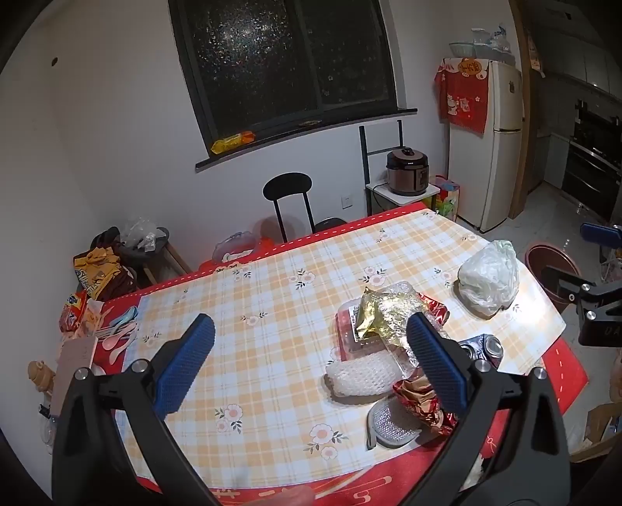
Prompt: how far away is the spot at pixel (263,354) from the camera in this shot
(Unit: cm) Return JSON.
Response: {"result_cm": 46.5}

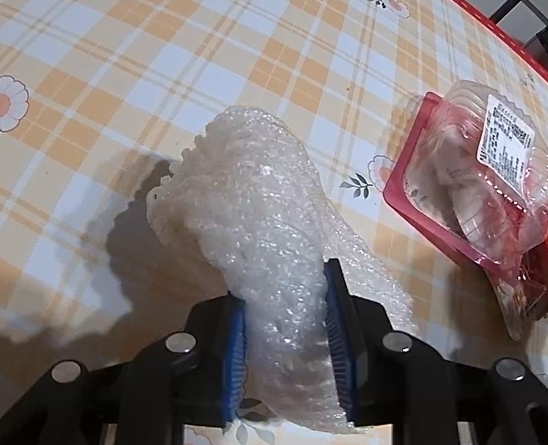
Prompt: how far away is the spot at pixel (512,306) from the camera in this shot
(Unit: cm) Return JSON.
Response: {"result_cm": 24.2}

